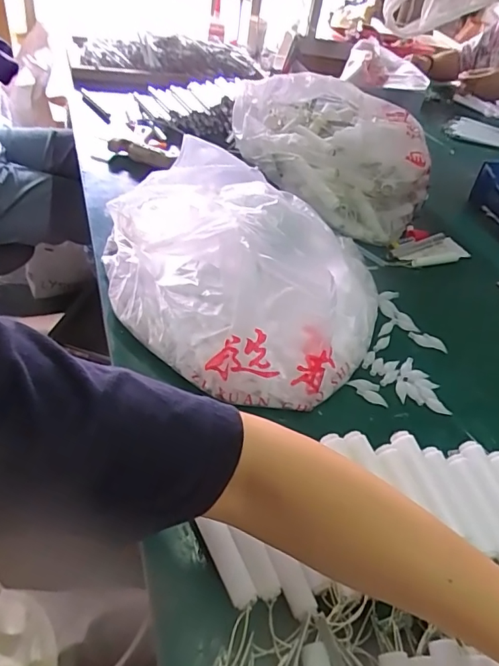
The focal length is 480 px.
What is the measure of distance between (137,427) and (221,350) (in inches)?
8.98

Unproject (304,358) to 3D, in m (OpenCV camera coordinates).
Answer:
(0.053, 0.024, 0.467)

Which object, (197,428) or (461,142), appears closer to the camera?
(197,428)

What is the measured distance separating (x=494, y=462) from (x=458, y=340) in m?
0.209

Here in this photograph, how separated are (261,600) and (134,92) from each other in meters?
0.993

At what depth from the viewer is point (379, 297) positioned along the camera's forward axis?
62.1 centimetres

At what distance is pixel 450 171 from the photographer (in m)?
1.021

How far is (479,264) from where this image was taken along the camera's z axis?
74.3 cm

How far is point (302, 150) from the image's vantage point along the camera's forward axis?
72.9cm

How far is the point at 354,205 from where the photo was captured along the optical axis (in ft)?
2.363

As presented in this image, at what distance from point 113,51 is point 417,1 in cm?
85.5

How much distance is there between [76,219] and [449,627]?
4.000 ft

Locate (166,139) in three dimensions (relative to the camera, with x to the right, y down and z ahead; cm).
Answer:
(-15.2, -35.5, 88.5)

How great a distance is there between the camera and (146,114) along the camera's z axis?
3.134 feet

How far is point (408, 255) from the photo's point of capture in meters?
0.726

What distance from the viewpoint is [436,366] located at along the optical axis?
1.764ft

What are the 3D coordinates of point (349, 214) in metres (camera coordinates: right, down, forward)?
(0.151, -0.179, 0.728)

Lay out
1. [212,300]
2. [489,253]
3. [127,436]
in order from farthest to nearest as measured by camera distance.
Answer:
[489,253] → [212,300] → [127,436]

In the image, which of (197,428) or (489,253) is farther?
(489,253)

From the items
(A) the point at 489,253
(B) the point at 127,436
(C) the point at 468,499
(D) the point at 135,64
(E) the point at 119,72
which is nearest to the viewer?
(B) the point at 127,436

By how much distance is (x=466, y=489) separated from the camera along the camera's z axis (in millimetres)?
391

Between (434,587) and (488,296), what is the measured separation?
53.2 cm

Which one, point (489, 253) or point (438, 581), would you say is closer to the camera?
point (438, 581)
